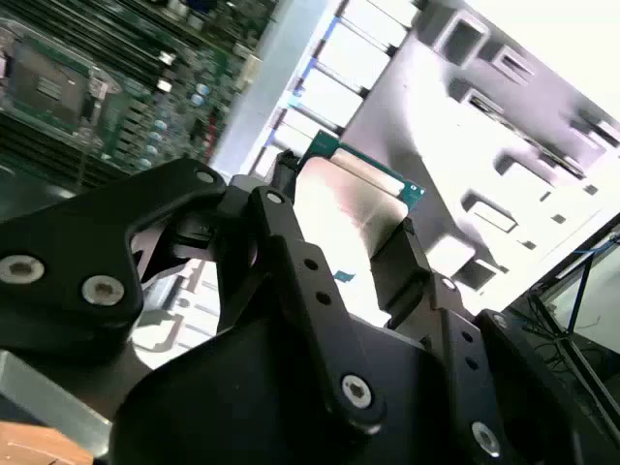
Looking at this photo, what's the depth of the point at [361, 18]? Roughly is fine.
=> 0.30 m
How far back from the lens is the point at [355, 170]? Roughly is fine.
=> 0.14 m
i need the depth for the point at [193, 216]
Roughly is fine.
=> 0.10 m
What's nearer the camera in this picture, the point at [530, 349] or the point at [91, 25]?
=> the point at [530, 349]
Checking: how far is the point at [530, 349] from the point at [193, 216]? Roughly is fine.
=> 0.10 m
